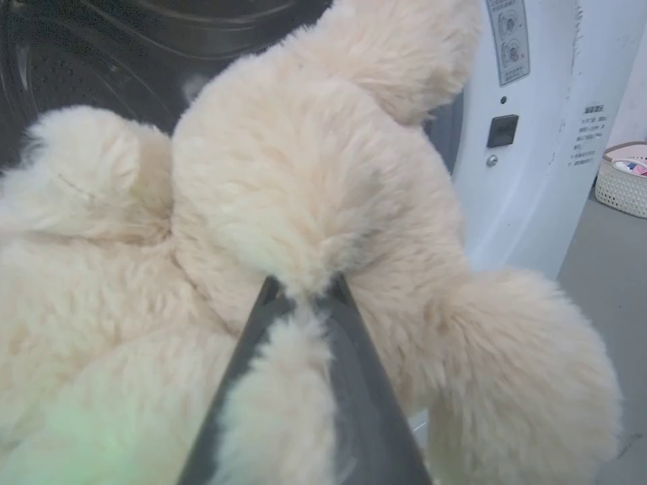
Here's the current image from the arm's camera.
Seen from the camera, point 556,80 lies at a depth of 9 inches.
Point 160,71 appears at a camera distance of 18 inches.
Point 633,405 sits 21 inches from the camera.
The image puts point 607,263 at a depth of 33 inches.
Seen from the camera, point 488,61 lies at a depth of 8 inches.
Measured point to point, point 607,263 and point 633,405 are 16 inches apart.
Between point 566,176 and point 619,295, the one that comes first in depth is point 566,176.
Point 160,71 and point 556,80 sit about 19 inches from each other.
